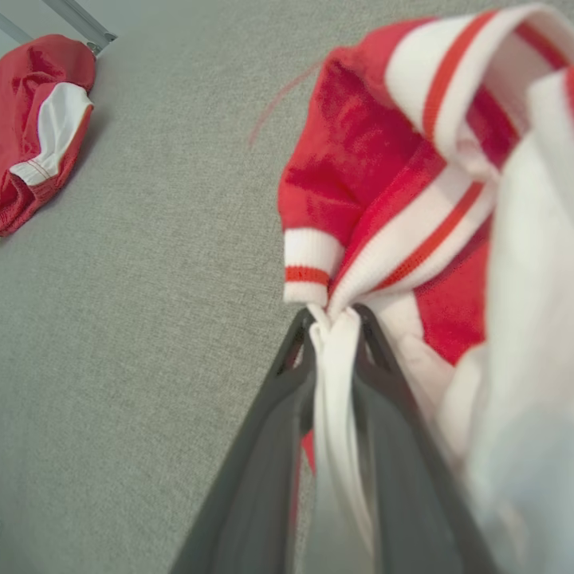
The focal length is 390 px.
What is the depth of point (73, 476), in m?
0.218
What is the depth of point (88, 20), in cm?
81.0
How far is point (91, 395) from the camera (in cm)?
22.4
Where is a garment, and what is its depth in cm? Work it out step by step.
Position in the image: (45, 72)
Edges: (17, 228), (49, 35)
Apparent size = sqrt((49 - 17)^2 + (228 - 35)^2) = 196 px
Real size: about 18.6 cm
Depth = focal length * real size / apparent size = 390 * 18.6 / 196 = 37.0 cm
